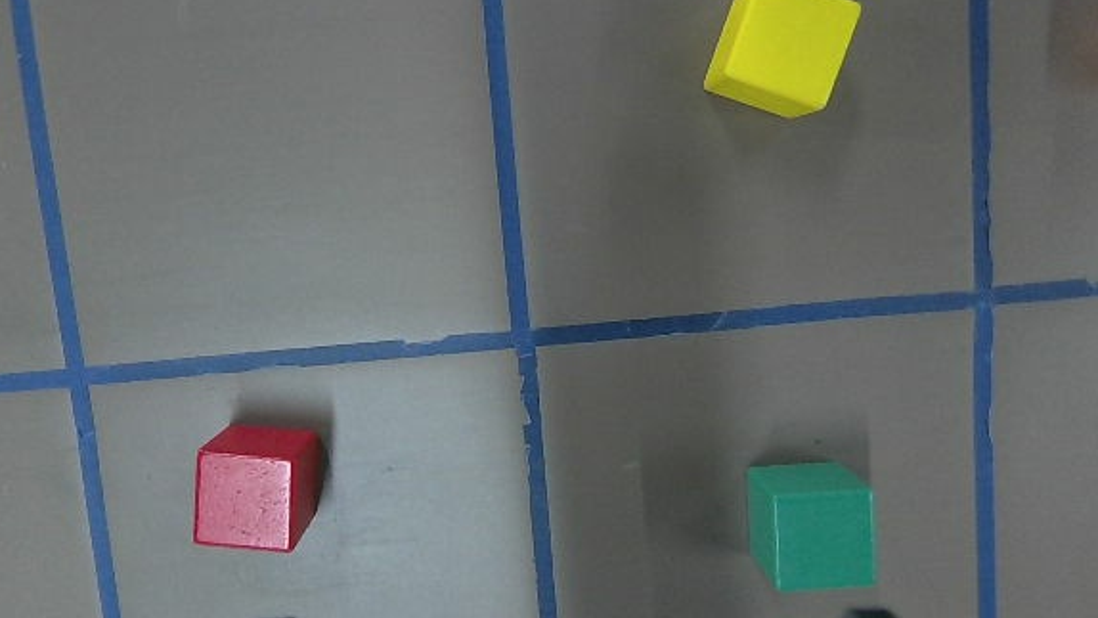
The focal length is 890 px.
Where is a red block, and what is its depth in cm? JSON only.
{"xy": [257, 473], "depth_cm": 42.5}
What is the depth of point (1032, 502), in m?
0.476
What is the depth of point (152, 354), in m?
0.470
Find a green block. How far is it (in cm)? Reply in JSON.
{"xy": [810, 511], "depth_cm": 42.7}
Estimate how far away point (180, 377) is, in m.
0.472
